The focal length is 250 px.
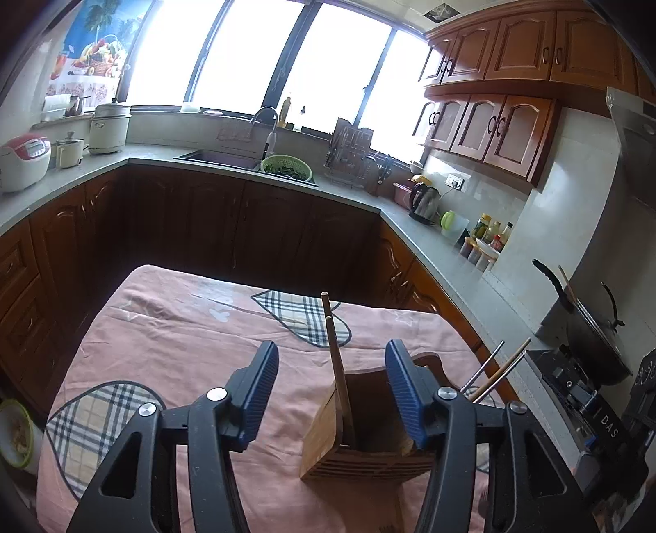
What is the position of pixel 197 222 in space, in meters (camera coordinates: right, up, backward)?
(-0.710, 0.307, -1.176)

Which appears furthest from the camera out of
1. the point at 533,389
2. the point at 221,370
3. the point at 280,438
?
the point at 533,389

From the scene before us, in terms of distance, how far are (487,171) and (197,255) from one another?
5.635 feet

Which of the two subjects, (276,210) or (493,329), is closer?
(493,329)

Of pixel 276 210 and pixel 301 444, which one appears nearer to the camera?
pixel 301 444

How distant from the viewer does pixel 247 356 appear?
1.152 feet

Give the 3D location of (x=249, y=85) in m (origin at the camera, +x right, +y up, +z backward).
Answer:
(-0.607, 1.437, -1.384)

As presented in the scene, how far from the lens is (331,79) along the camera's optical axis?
4.760ft

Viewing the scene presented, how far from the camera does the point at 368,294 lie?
4.238ft

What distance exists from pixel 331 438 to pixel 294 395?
16.5 cm

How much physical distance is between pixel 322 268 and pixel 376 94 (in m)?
1.44

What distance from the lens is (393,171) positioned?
1681 millimetres

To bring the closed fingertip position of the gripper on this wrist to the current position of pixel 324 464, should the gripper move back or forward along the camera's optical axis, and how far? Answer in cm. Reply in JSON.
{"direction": "forward", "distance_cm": 5.4}

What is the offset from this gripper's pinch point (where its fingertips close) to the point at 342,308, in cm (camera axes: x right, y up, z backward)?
(2.4, -2.7, -40.8)

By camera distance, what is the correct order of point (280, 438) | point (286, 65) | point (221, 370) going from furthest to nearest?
point (286, 65) → point (221, 370) → point (280, 438)

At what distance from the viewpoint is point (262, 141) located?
57.55 inches

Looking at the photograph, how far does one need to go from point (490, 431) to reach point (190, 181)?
1356 millimetres

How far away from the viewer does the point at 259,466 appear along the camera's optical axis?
22.1 centimetres

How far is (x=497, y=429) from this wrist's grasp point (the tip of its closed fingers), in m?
0.09

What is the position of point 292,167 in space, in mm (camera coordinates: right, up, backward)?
(-239, 686, -1424)

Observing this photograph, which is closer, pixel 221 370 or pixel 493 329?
pixel 221 370

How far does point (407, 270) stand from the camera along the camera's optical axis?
3.303 feet

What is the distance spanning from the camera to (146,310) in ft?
1.10

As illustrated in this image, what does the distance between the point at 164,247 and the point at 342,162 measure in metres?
1.21

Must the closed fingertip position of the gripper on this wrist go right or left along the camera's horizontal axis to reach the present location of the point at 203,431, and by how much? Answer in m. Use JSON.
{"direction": "left", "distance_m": 0.037}

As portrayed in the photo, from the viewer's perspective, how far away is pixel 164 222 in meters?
1.13

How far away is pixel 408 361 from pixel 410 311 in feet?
1.80
